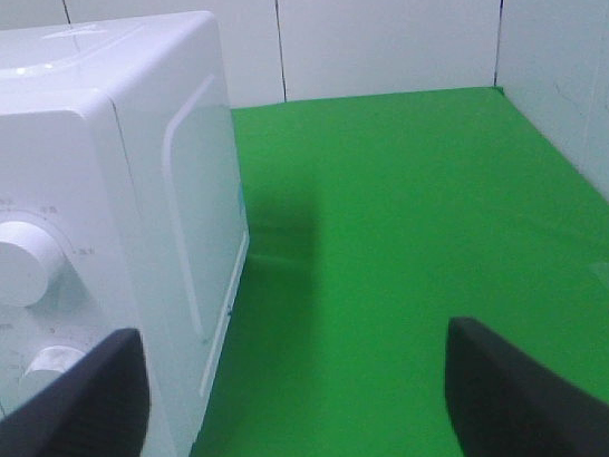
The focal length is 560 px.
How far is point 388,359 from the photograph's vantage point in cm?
38.9

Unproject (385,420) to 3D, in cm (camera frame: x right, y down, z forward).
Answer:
(4.9, 11.7, 34.5)

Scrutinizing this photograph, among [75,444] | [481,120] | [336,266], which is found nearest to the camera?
[75,444]

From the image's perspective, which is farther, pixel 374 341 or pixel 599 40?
pixel 599 40

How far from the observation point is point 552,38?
654 mm

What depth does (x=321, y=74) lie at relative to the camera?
0.833 meters

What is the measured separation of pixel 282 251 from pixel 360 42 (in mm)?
431

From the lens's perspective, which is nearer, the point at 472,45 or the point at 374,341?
the point at 374,341

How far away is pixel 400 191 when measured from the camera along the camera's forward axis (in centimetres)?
60.2

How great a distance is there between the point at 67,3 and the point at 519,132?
0.639 meters

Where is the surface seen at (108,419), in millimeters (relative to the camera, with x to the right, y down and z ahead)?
(-36, 35, 104)

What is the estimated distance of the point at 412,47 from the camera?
81.8 cm

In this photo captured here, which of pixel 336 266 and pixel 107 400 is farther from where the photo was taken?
pixel 336 266

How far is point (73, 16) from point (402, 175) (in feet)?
1.705

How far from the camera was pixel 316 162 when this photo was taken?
681mm

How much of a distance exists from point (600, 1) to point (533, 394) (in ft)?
1.874

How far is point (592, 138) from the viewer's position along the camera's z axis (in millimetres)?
576

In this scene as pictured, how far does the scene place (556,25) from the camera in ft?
2.110

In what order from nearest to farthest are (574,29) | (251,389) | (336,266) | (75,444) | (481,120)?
(75,444) → (251,389) → (336,266) → (574,29) → (481,120)

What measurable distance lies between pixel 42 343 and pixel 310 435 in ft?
0.536

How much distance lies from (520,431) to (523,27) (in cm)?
75.4

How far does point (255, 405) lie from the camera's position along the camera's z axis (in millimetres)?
359

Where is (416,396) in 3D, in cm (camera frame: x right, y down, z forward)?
(7.1, 10.6, 36.0)
